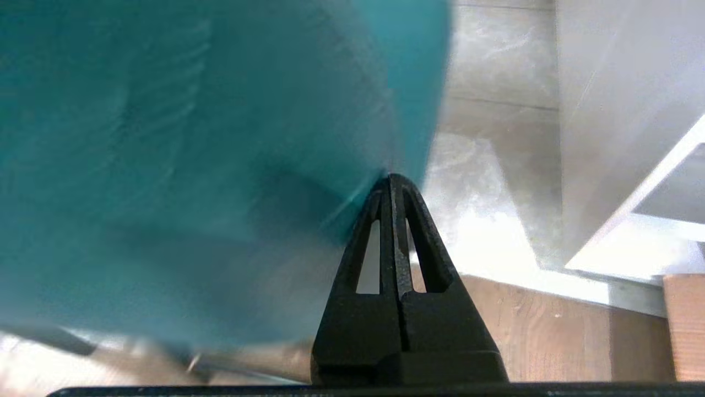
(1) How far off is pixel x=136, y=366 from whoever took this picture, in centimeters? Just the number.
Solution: 77.1
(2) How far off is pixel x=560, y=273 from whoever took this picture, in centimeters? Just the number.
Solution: 77.1
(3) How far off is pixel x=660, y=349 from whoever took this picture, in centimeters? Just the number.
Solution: 66.0
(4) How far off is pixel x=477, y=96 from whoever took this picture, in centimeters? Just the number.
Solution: 114.5
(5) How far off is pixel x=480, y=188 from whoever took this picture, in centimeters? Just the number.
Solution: 93.0
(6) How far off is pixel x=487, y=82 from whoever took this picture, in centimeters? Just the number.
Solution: 117.3
